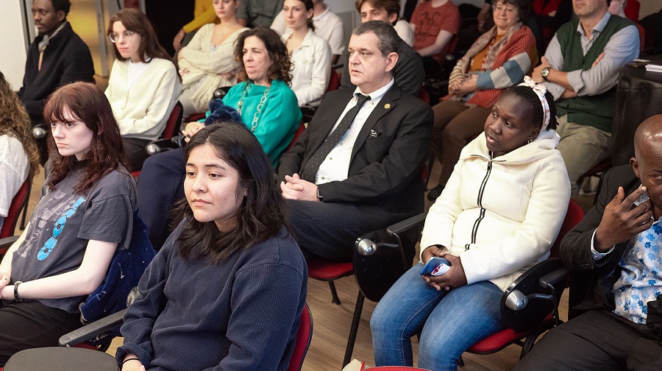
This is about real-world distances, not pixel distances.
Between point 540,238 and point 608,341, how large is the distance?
0.40 meters

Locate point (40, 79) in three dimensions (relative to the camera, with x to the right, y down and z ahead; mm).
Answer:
(-1760, -639, 4275)

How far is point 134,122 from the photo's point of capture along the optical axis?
3.75 m

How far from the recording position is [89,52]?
4.36 m

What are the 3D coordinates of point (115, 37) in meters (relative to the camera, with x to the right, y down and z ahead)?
(-1.13, -0.77, 3.70)

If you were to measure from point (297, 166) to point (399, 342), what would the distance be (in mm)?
1059

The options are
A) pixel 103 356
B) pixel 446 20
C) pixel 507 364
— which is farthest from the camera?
pixel 446 20

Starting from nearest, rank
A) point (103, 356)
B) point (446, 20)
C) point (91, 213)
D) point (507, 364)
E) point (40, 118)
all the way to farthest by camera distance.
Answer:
point (103, 356) < point (91, 213) < point (507, 364) < point (40, 118) < point (446, 20)

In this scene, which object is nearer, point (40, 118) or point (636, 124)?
point (636, 124)

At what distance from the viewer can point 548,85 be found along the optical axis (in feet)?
12.2

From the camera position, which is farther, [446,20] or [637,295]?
[446,20]

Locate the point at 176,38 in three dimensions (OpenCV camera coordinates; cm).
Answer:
(-130, -123, 593)

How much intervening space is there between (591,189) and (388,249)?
2397mm

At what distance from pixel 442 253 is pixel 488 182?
293 mm

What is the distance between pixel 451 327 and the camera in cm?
214

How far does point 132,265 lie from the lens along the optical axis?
84.6 inches

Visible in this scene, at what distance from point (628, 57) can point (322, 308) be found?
6.33 feet

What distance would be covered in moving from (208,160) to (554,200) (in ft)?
3.81

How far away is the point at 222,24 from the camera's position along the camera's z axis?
480 cm

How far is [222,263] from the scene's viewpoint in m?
1.76

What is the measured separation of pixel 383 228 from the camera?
2.76m

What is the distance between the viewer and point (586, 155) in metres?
3.45
